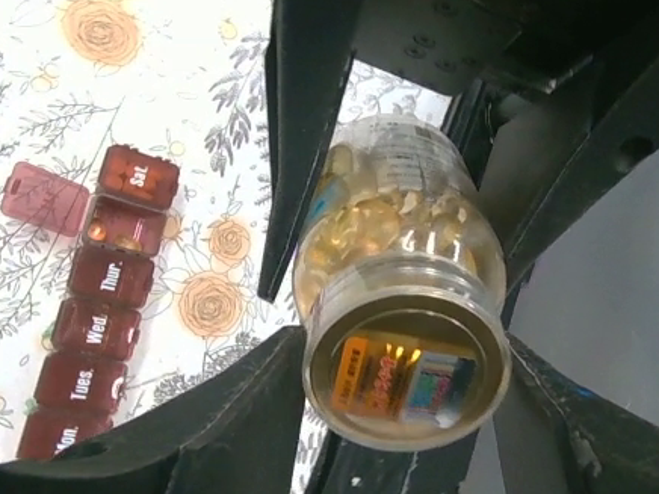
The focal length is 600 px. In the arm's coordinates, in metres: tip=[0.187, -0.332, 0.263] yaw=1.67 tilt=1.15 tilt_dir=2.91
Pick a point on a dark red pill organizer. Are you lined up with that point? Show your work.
Dark red pill organizer: pixel (79, 392)
Spot straight below the gripper: (156, 355)
Gap right in the picture ≈ -0.041 m
Gap up in the picture ≈ -0.019 m
Picture right, in the arm's axes = (cos(yaw), sin(yaw)) = (cos(1.67), sin(1.67)) = (-0.099, 0.995)
Picture up, in the arm's axes = (-sin(yaw), cos(yaw)) = (-0.995, -0.099)
Move = gap right * picture right + gap up * picture up = -0.041 * (-0.099, 0.995) + (-0.019) * (-0.995, -0.099) = (0.023, -0.039) m
Goal = tip + move = (0.187, -0.332) + (0.023, -0.039) = (0.210, -0.371) m
Distance to move = sqrt(0.023^2 + (-0.039)^2) = 0.045 m
Lined up (within 0.02 m)? 0.045 >= 0.02, so no
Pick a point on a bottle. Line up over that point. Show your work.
Bottle: pixel (399, 265)
Spot straight below the gripper: (156, 355)
Gap right in the picture ≈ -0.023 m (measured parallel to the ground, though from here the point appears right of the landing spot)
Gap up in the picture ≈ 0.012 m
Picture right, in the arm's axes = (cos(yaw), sin(yaw)) = (cos(1.67), sin(1.67)) = (-0.099, 0.995)
Picture up, in the arm's axes = (-sin(yaw), cos(yaw)) = (-0.995, -0.099)
Move = gap right * picture right + gap up * picture up = -0.023 * (-0.099, 0.995) + 0.012 * (-0.995, -0.099) = (-0.010, -0.024) m
Goal = tip + move = (0.187, -0.332) + (-0.010, -0.024) = (0.177, -0.356) m
Distance to move = sqrt((-0.010)^2 + (-0.024)^2) = 0.026 m
Lined up before moving (within 0.02 m)? 0.026 >= 0.02, so no
